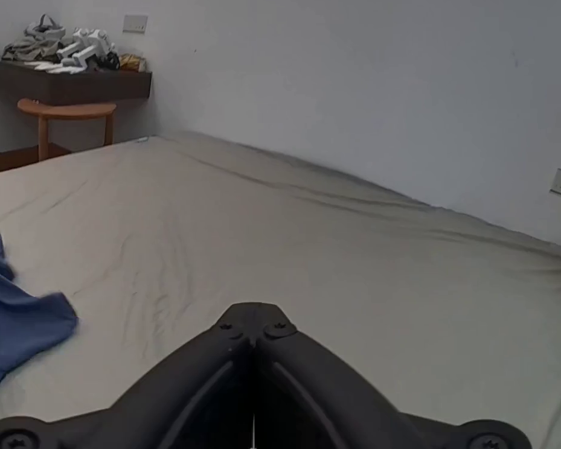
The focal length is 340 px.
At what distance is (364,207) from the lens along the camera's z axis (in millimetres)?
1142

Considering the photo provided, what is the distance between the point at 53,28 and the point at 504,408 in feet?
7.978

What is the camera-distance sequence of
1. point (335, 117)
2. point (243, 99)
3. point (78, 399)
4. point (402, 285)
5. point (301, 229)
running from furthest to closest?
point (243, 99), point (335, 117), point (301, 229), point (402, 285), point (78, 399)

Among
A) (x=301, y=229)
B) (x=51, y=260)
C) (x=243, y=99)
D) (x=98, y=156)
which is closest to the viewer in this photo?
(x=51, y=260)

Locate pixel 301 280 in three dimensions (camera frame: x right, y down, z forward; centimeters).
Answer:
(4.3, 11.9, 71.5)

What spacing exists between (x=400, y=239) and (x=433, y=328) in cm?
38.1

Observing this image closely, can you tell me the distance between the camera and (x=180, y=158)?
1214 millimetres

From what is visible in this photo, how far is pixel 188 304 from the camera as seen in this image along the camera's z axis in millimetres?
581

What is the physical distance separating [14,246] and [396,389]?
0.743 m

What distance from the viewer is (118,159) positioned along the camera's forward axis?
108.6 cm

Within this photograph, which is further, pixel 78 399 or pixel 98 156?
pixel 98 156

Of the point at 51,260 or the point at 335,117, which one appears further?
the point at 335,117

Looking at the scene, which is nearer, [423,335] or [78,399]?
[78,399]

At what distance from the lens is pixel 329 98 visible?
1308 mm

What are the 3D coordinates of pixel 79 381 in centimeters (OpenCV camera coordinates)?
(-26.0, 22.3, 38.2)

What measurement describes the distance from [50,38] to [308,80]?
4.765 feet

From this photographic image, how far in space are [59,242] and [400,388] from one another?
69.2 cm

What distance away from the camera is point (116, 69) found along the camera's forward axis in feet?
4.581

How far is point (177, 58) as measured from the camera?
148.6cm

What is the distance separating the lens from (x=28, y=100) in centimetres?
116.4

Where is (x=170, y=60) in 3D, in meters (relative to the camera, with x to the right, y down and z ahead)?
(-0.548, -0.807, 1.503)

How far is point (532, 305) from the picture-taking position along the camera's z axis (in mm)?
750

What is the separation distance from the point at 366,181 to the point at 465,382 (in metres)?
0.976
